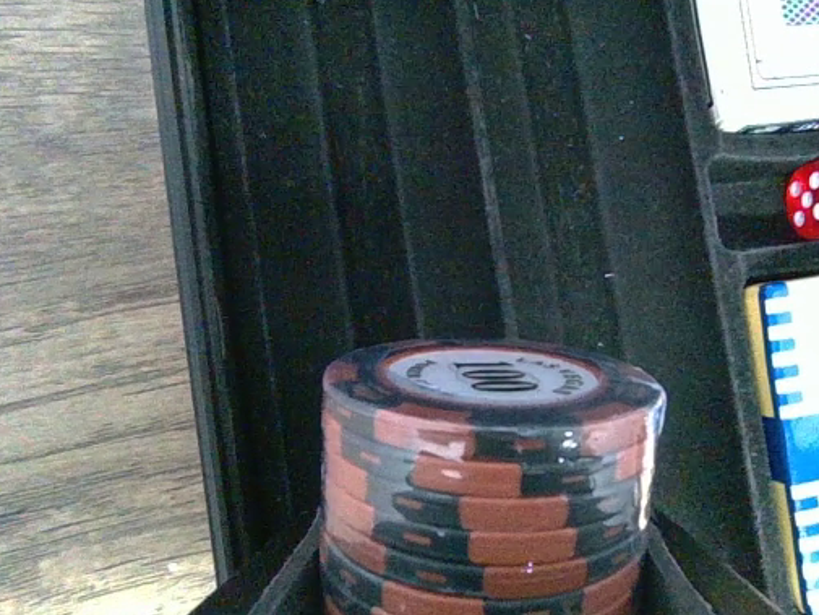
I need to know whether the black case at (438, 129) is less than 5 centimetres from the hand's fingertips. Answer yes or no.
No

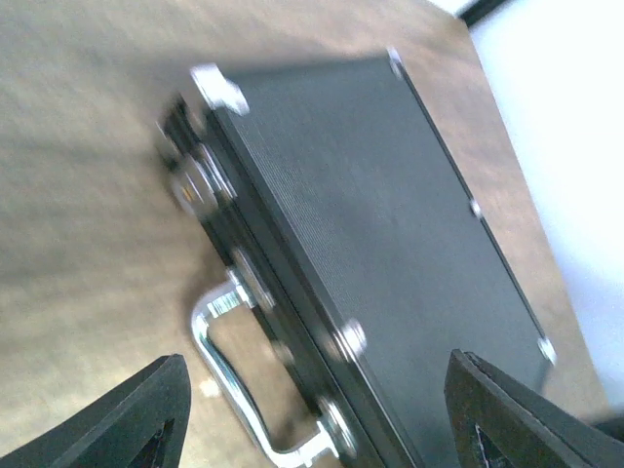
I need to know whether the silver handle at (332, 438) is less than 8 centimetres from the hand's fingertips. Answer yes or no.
No

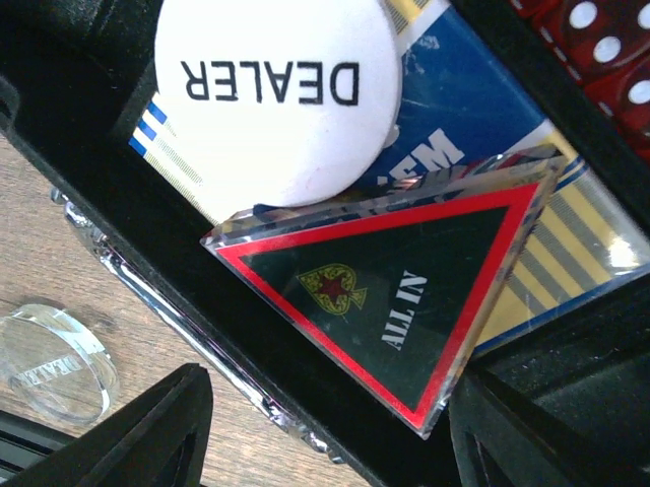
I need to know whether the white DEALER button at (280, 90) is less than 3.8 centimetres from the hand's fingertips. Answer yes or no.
No

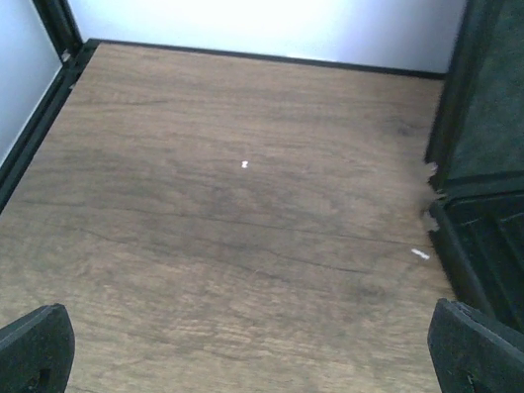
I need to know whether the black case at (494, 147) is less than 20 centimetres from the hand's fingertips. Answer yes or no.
No

